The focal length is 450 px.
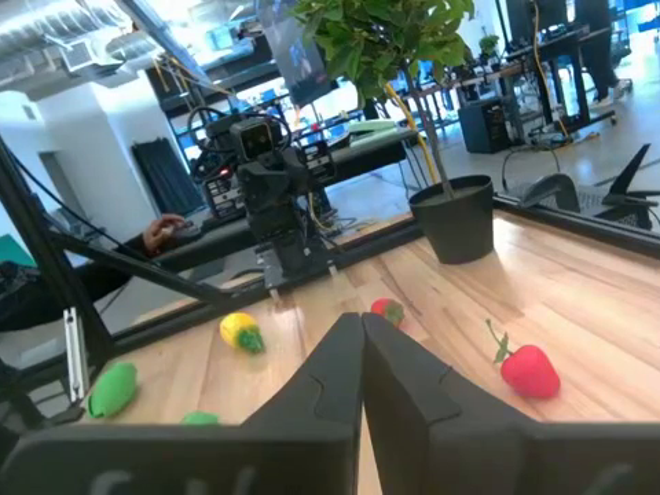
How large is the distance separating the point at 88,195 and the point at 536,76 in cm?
527.4

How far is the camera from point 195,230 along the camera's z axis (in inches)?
44.83

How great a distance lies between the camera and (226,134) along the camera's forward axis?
24.56 inches

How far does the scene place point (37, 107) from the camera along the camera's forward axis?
5078mm

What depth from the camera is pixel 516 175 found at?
382.2cm

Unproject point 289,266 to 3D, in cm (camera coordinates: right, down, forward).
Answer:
(-7.0, 3.2, 77.0)

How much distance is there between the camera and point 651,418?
30.1 centimetres

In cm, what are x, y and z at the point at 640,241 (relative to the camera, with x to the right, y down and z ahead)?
(34.4, -0.7, 49.6)

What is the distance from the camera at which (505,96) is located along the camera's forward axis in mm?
5026

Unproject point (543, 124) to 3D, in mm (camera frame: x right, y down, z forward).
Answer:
(2300, -1324, 4814)

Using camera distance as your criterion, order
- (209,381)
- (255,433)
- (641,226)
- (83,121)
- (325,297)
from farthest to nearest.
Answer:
(83,121) → (641,226) → (325,297) → (209,381) → (255,433)

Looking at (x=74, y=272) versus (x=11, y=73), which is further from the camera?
(x=11, y=73)

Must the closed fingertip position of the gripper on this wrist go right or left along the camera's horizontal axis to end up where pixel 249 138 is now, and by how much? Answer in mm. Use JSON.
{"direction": "left", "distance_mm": 119}

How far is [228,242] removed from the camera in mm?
1109

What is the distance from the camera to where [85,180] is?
529.1cm

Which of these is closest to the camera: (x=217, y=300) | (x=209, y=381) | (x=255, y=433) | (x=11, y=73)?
(x=255, y=433)

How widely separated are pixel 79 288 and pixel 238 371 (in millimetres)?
335

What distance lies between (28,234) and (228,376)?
1.265 feet

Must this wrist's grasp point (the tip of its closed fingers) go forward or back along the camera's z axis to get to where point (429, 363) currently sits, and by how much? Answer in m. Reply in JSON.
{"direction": "back", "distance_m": 0.032}

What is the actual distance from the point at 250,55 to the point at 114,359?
17.778ft

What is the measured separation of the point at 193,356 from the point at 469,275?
0.405 m

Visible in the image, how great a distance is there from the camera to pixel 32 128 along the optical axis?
5.024m

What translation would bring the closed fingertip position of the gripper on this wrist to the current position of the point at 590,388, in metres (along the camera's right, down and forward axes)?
(0.192, 0.090, 0.234)

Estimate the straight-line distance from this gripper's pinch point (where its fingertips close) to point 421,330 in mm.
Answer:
414

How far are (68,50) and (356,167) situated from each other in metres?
4.970

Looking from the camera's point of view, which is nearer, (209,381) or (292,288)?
(209,381)

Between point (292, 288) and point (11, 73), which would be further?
point (11, 73)
